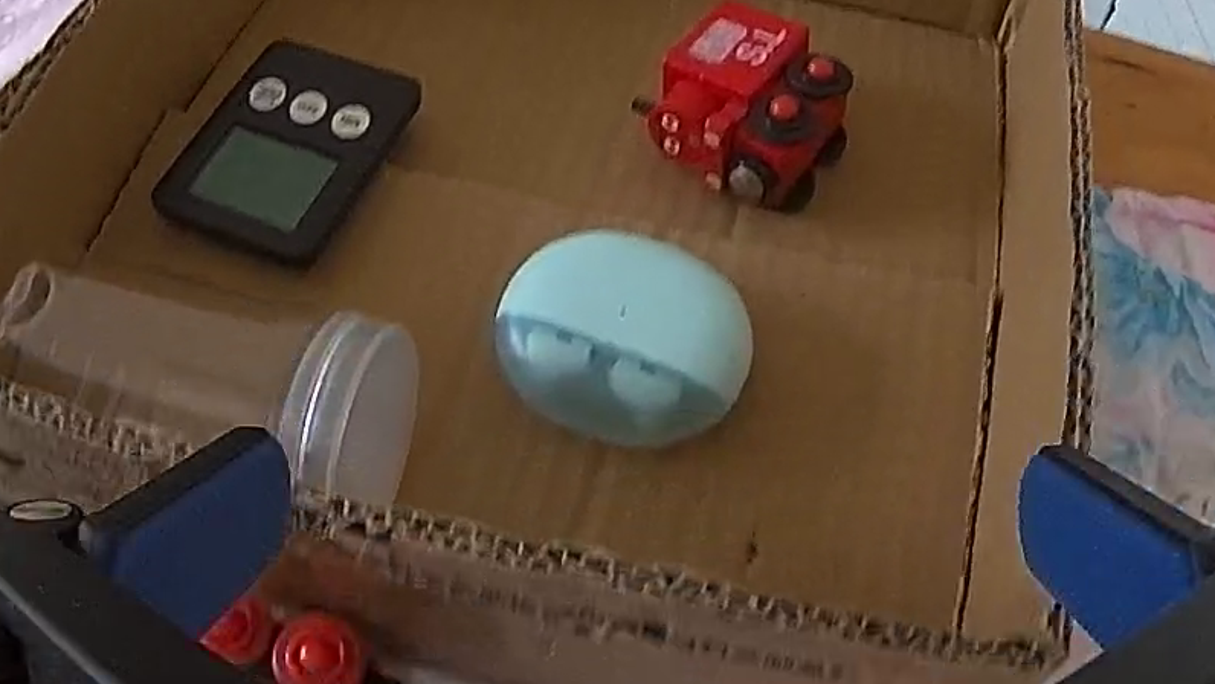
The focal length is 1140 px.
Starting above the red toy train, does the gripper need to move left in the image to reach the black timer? yes
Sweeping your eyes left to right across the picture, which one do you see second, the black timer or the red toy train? the red toy train
